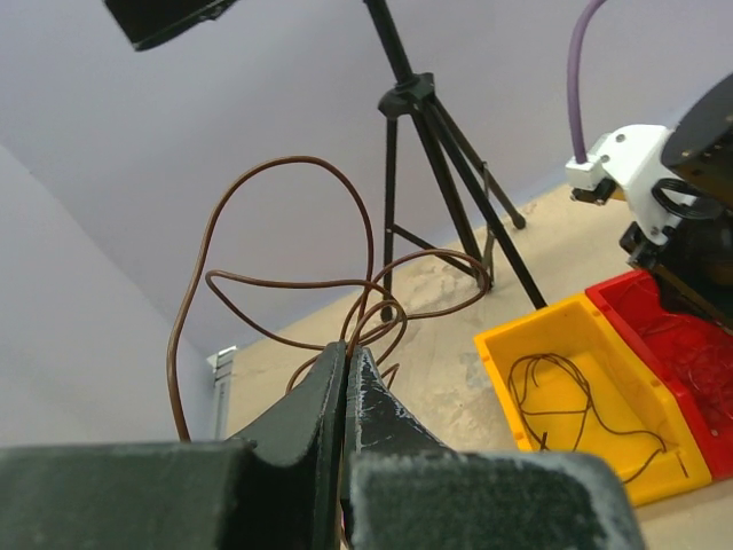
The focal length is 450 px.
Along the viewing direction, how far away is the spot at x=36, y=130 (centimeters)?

The camera is 58.7 centimeters from the spot at x=36, y=130.

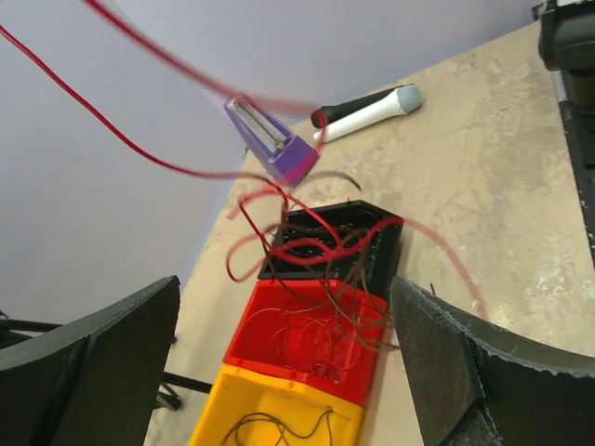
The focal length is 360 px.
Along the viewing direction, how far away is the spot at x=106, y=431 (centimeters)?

The camera is 9.2 centimeters from the spot at x=106, y=431.

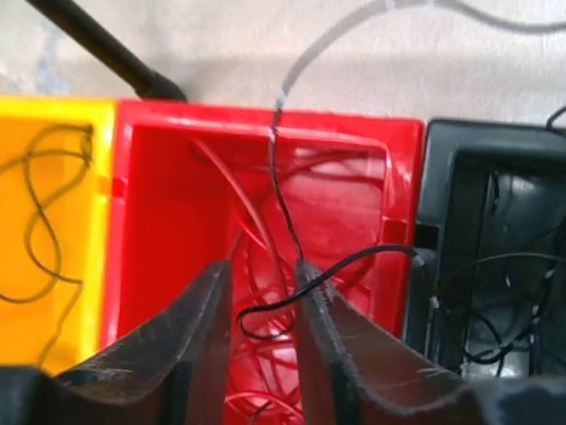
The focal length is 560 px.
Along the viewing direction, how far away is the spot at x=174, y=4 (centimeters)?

The camera is 29.9 centimeters from the spot at x=174, y=4.

